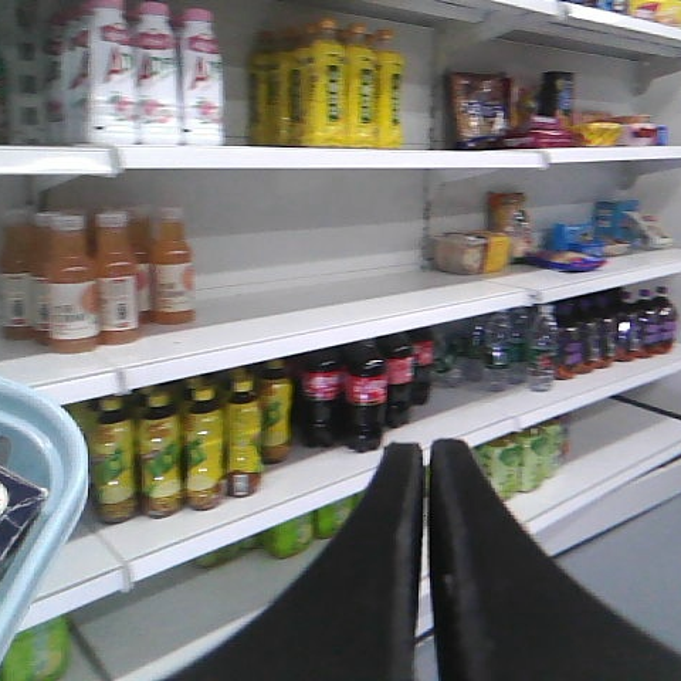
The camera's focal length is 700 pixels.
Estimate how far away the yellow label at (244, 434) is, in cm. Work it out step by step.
True size ≈ 11.8 cm
Edge pixels: (244, 405), (244, 471)
Size in the image = 471 - 405 = 66 px
Depth = focal length · true size / size in the image = 700 · 11.8 / 66 = 125.2 cm
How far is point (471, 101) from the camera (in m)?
1.627
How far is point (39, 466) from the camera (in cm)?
32.3
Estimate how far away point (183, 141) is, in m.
1.027
